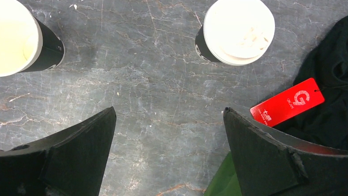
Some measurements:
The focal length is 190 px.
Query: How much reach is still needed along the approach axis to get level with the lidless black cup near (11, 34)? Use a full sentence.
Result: The remaining forward travel before the fingers are even with the lidless black cup near (11, 34) is 14.1 centimetres.
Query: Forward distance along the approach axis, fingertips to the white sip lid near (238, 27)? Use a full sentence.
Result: The fingertips would draw even with the white sip lid near (238, 27) after a forward move of 12.2 centimetres.
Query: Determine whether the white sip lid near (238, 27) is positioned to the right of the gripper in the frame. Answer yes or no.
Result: yes
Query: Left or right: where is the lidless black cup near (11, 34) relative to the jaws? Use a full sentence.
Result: To bring the tool in line with the lidless black cup near (11, 34), nudge it left.
